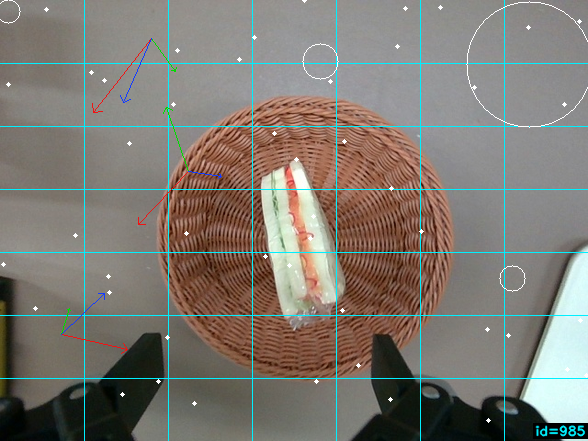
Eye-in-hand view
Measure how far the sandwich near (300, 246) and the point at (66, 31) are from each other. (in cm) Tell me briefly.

It comes to 33.9 cm.

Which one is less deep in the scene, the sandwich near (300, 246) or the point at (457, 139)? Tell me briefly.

The sandwich near (300, 246) is the nearer one.

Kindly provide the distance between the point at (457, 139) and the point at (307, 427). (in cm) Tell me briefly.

Close to 39.7 cm.

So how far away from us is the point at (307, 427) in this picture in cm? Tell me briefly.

I'd say 46.3 cm.

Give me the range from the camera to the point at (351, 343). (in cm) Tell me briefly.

Estimated at 39.1 cm.

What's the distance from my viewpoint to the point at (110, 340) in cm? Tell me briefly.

45.3 cm, roughly.

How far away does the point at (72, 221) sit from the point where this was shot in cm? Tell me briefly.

Roughly 42.1 cm from the viewpoint.

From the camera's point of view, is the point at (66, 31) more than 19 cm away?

Yes.

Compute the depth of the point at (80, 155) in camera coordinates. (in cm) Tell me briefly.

It's roughly 40.2 cm from the lens.

